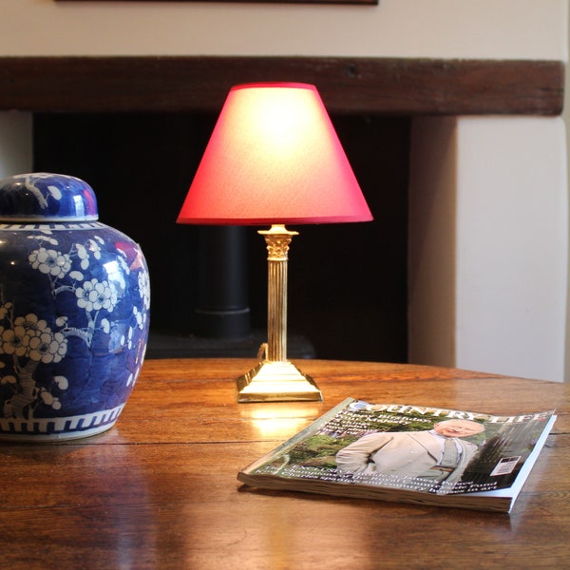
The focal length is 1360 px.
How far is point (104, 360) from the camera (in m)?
1.28
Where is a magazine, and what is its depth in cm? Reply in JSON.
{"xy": [408, 455], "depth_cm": 121.6}
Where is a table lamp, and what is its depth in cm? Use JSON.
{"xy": [274, 191], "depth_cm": 143.9}
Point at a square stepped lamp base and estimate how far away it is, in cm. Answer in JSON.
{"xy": [276, 384], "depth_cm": 147.9}
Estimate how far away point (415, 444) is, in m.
1.24
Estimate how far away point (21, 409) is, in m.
1.27
